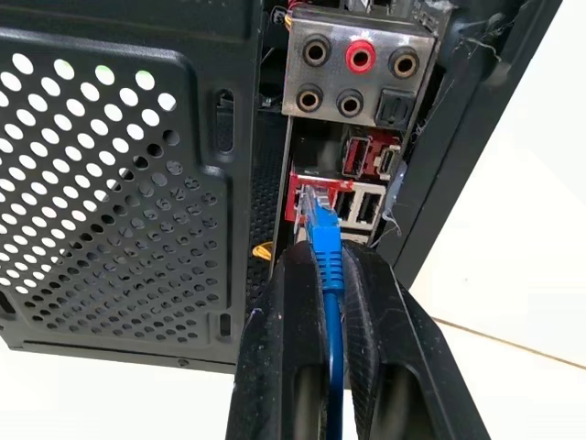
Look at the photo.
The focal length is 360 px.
How far from the point at (x=149, y=303) is the red-framed port at (x=295, y=196)? Use cm. Digits only. 9.2
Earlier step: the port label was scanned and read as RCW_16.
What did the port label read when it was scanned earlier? RCW_16
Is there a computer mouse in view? No, there isn't.
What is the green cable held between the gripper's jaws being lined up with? The cable is blue, not green, and it is being lined up with the ports on the back of a computer.
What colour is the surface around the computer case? White.
camera to the point at (x=16, y=52) distance pls
Use cm. Digits only. 10.0
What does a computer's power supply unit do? It converts mains electricity into the lower DC voltages that the computer's parts need.
